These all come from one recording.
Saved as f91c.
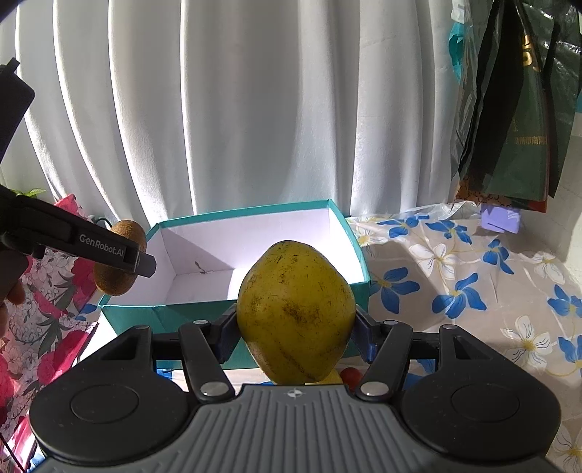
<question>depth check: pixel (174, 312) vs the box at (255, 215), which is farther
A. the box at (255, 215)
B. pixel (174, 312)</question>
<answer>A</answer>
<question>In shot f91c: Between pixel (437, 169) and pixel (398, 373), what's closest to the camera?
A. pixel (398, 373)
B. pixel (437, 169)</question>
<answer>A</answer>
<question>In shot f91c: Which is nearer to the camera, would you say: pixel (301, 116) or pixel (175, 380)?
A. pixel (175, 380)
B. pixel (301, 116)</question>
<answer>A</answer>
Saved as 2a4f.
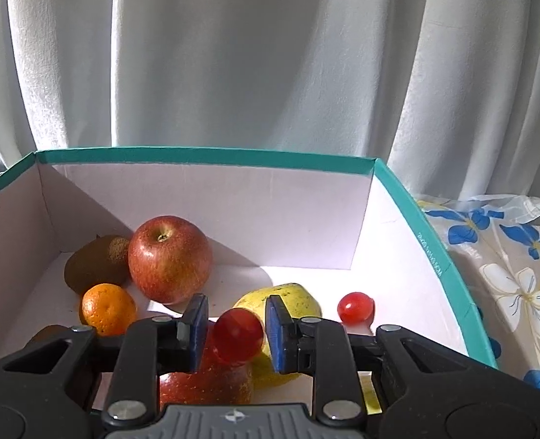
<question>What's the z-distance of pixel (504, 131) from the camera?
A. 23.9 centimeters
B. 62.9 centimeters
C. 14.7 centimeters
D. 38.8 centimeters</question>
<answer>D</answer>
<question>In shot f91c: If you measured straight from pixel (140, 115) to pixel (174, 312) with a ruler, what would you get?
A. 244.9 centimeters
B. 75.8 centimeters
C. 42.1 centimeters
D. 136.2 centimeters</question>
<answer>C</answer>
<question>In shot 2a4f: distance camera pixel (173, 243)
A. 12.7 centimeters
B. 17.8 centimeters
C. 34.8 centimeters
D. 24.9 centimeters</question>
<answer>D</answer>
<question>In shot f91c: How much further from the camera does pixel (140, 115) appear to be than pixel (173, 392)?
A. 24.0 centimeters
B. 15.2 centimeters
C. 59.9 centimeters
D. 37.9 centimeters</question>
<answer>D</answer>
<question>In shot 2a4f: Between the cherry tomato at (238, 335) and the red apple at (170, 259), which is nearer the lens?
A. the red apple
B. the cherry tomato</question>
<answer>B</answer>
